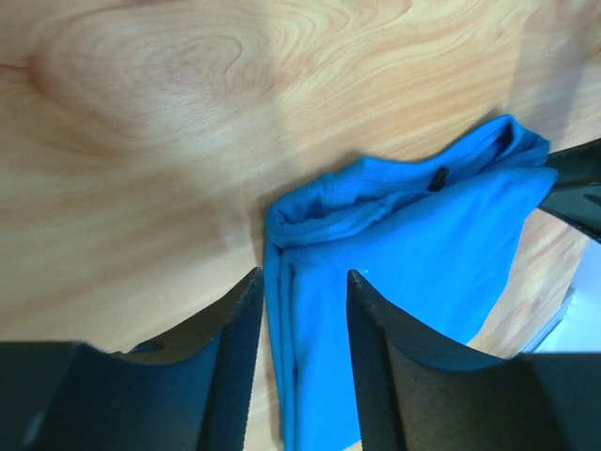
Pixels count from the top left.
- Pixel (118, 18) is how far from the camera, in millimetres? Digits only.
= 101
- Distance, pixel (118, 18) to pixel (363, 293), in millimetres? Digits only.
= 107
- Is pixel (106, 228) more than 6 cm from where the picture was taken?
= yes
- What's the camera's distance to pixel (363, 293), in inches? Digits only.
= 4.6
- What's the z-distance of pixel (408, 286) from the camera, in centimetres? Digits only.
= 22.8
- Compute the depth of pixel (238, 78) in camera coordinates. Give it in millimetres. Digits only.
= 130
